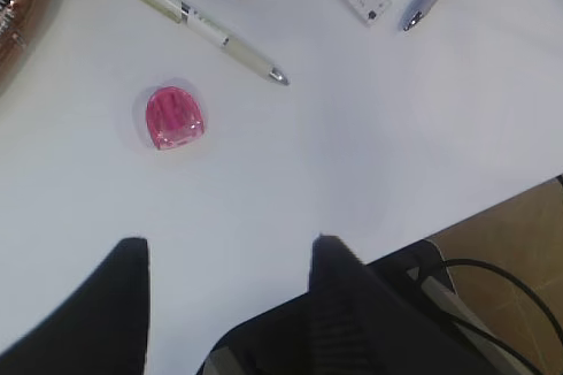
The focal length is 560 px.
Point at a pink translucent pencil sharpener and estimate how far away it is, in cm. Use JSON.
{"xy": [175, 119], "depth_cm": 38.4}
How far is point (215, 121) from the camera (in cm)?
40.3
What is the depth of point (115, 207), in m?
0.387
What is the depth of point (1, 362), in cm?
7.5
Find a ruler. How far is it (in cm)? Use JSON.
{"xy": [376, 0], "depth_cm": 42.9}
